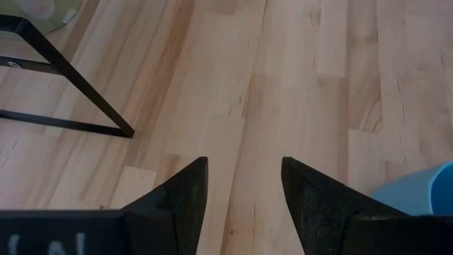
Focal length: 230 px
For the jaws to point directly at the blue mug, the camera frame direction is down.
To line the gripper up with the blue mug, it needs to move 15.1 centimeters to the right.
The separation between the fingertips and the dark metal frame bar at (16,25) measures 15.9 centimeters.
Measured along the approach axis, the fingertips are short of the blue mug by 6.5 centimeters.
